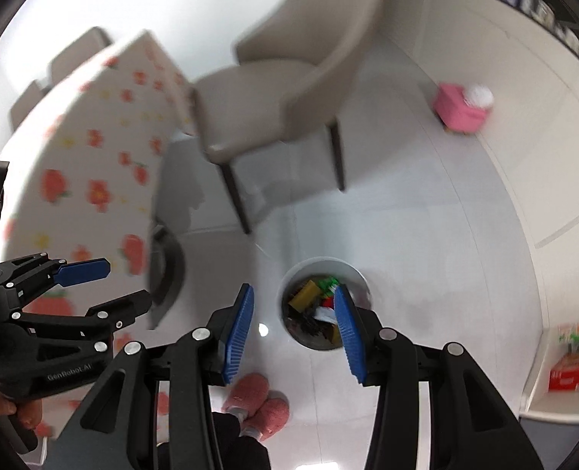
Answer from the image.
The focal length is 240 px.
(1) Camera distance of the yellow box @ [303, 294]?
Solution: Its depth is about 71.7 cm.
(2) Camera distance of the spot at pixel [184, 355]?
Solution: Its depth is about 6.6 cm.
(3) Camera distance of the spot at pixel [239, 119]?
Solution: Its depth is about 52.6 cm.
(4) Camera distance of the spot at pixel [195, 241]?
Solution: Its depth is about 92.7 cm.
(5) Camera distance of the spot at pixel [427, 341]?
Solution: Its depth is about 67.5 cm.
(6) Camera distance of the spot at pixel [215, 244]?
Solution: Its depth is about 91.1 cm.
